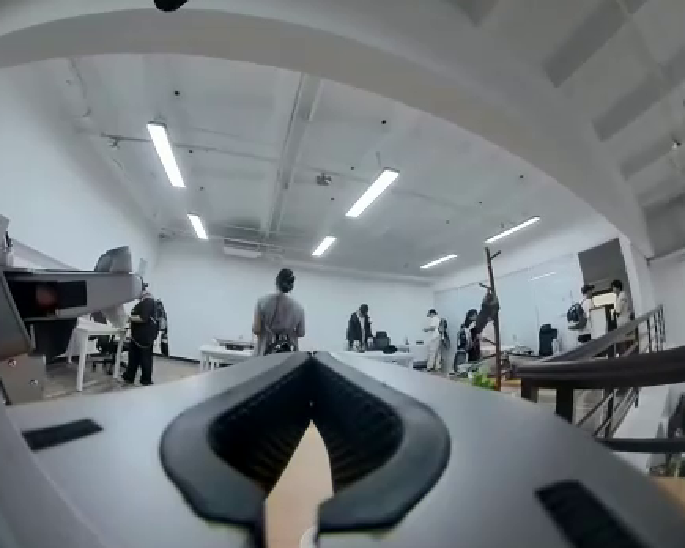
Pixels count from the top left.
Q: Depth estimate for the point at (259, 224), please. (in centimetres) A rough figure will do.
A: 507 cm.
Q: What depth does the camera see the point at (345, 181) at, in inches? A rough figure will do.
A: 147 in.
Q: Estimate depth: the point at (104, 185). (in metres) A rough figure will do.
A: 2.51 m.
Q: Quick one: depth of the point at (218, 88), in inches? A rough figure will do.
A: 70 in.
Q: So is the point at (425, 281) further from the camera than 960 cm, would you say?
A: No.
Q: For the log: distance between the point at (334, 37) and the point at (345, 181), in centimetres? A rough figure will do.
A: 319 cm.
